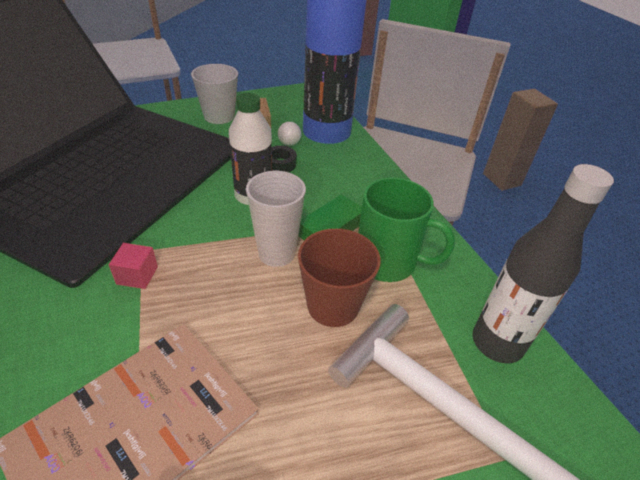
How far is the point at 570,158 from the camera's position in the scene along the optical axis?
255.5cm

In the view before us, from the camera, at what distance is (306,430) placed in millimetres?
438

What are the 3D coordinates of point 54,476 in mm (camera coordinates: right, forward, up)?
(-223, 386, -199)

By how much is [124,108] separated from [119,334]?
0.486 m

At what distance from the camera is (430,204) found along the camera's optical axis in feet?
1.771

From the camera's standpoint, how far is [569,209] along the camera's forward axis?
14.87 inches

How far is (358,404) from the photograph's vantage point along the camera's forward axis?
18.07 inches

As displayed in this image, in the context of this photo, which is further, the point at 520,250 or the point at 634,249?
the point at 634,249

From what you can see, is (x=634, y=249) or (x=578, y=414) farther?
(x=634, y=249)

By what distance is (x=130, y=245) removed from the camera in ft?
1.800

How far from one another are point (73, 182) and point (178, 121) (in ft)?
0.713

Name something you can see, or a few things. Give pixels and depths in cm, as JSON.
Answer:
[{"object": "cup", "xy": [216, 94], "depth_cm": 78.4}, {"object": "ball", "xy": [289, 134], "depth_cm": 76.4}, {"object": "block", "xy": [134, 266], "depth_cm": 52.5}, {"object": "bottle", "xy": [249, 144], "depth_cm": 60.2}]

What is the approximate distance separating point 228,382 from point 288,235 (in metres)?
0.181

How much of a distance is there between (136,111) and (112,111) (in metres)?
0.040

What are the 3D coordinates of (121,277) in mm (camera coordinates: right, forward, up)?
(-233, 539, -44)

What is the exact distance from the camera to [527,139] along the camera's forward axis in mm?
2108

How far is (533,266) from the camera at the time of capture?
413 millimetres
